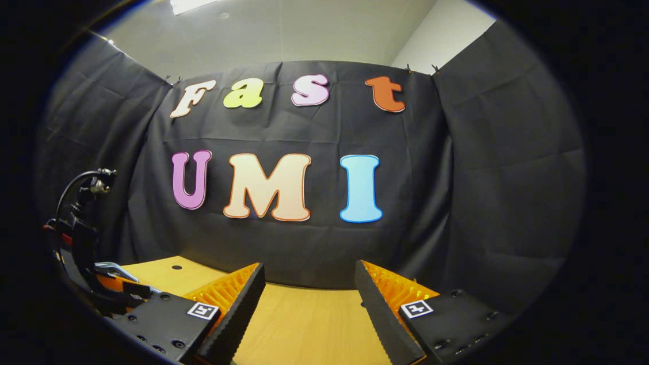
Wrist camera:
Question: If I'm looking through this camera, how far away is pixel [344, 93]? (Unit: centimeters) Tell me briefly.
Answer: Maybe 84.2 cm.

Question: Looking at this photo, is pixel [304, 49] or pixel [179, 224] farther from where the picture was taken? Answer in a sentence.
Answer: The more distant is pixel [304, 49].

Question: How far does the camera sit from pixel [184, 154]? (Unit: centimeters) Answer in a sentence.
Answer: It's roughly 73.0 cm from the lens.

